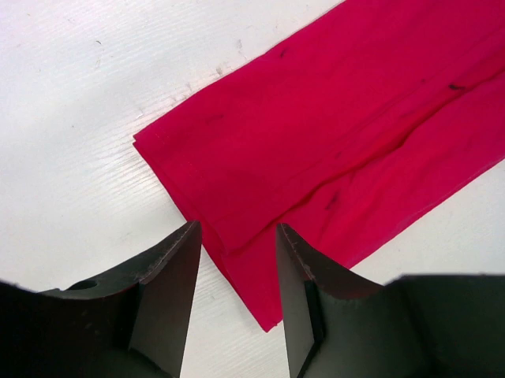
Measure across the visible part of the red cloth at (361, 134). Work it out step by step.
Real size ≈ 20.5 cm
Opposite edges: (293, 35), (418, 218)
Size in pixels = √((418 − 293)² + (218 − 35)²) = 222 px
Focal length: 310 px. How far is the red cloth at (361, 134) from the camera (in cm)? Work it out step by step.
Distance = focal length × real size ÷ size in pixels = 310 × 20.5 ÷ 222 = 28.6 cm
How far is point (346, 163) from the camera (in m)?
0.282
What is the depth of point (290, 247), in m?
0.110
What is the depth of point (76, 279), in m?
0.273
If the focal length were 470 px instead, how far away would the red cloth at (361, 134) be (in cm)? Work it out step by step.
Distance = focal length × real size ÷ size in pixels = 470 × 20.5 ÷ 222 = 43.4 cm
